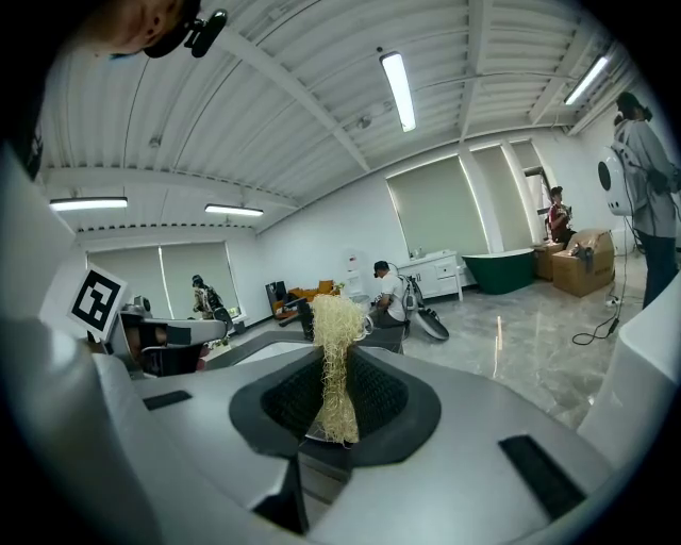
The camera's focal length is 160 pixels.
Q: How far would I have to move to get from the spot at x=433, y=301 to the spot at x=247, y=265 in a straight line in m?
A: 4.70 meters.
Q: Report the depth value at the spot at x=287, y=264. Answer in m.
A: 4.24 meters.
Q: What's the distance from my viewpoint to the spot at x=319, y=283 in m?
A: 3.77 meters.
